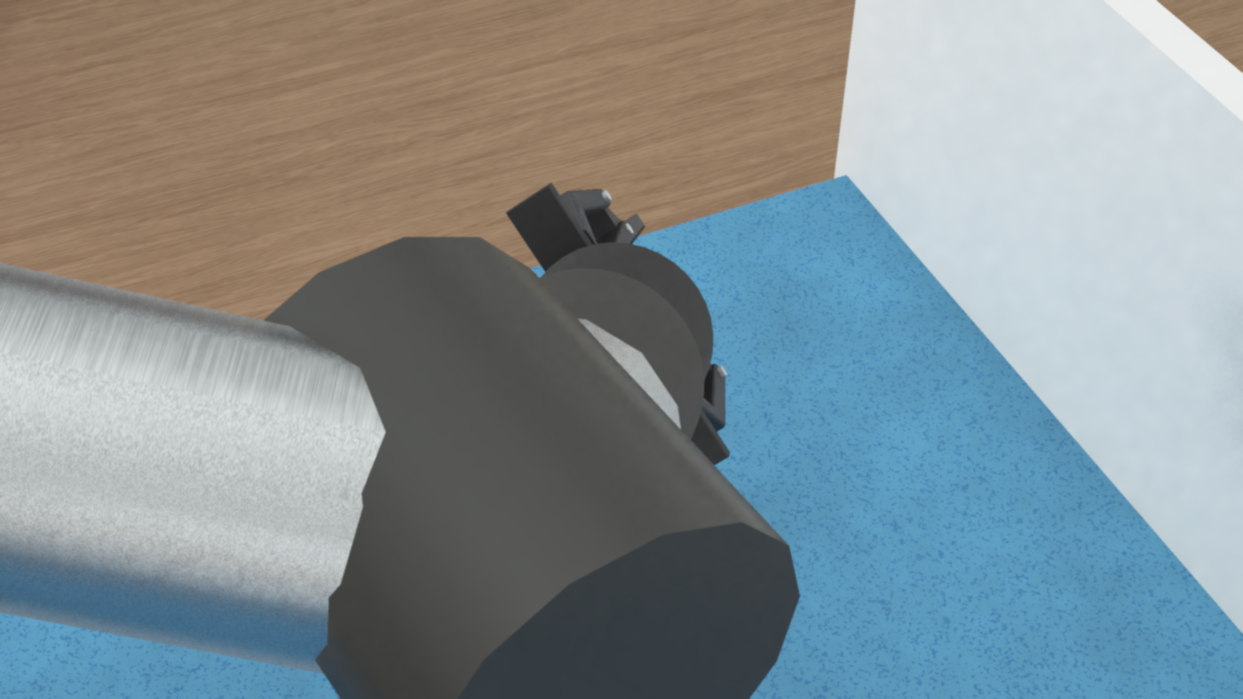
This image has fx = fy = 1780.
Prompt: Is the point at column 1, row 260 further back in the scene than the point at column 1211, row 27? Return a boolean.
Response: False

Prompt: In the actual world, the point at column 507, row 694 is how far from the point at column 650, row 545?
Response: Approximately 1.7 inches

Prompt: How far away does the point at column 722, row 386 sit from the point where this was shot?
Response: Approximately 26.6 inches

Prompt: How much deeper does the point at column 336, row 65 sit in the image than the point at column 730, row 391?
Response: Approximately 60.0 inches

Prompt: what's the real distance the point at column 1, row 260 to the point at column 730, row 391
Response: Approximately 58.1 inches

